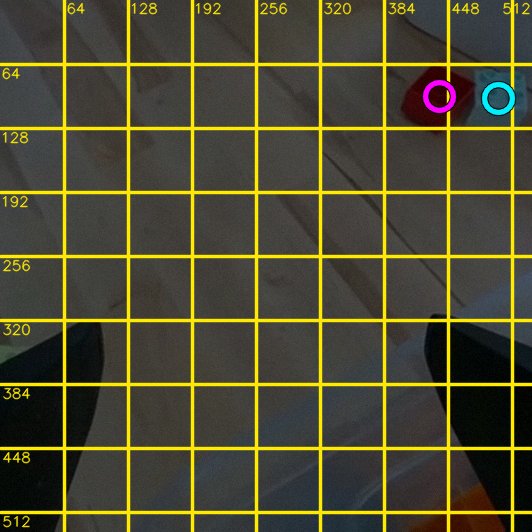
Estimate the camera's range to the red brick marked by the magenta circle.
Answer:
Around 30.2 cm.
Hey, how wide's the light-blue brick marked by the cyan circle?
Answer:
It's about 3.2 cm across.
